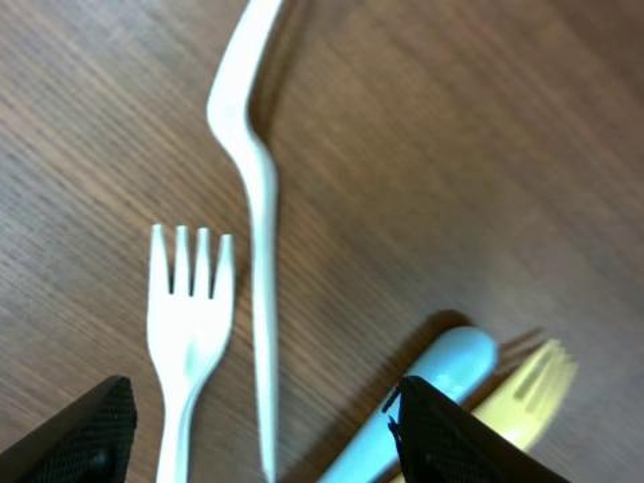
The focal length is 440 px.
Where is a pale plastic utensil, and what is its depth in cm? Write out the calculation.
Pixel: (189, 314)
Endpoints: (150, 354), (222, 354)
Apparent size = 222 - 150 = 72 px
Physical size: about 2.4 cm
Depth = focal length * physical size / apparent size = 440 * 2.4 / 72 = 14.7 cm
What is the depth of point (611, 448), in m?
0.165
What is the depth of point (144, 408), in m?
0.153
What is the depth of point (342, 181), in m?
0.134
